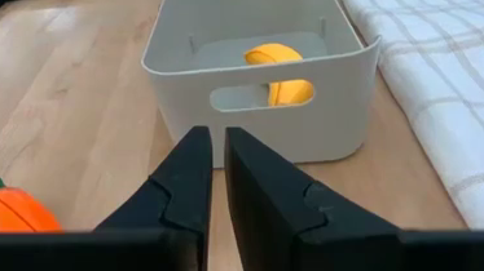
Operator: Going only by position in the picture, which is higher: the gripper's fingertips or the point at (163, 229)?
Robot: The gripper's fingertips.
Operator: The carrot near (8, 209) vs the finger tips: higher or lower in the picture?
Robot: Lower.
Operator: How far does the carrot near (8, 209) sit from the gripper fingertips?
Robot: 18.1 centimeters.
